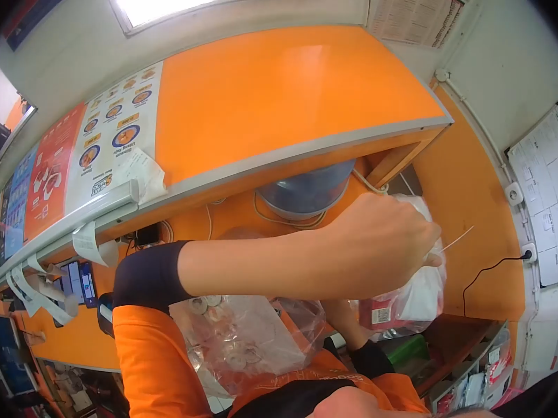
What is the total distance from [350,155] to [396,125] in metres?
0.09

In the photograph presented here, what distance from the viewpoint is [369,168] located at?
64.7cm

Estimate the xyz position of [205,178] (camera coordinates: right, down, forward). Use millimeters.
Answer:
(-87, -37, 241)

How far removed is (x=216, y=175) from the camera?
9.53 inches

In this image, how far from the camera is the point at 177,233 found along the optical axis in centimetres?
57.6

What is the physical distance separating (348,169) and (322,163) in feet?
0.30

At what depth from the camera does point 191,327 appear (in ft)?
0.93

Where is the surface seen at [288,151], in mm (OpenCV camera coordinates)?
(12, -69, 248)

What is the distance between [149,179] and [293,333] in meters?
0.30

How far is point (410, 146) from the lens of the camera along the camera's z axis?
1.225 ft

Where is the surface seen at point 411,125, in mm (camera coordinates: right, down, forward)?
(207, -131, 269)

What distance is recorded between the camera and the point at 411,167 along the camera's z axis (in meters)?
1.06

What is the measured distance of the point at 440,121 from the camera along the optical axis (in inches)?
10.91

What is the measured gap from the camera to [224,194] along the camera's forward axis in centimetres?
28.6

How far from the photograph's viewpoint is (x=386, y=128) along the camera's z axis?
261 mm
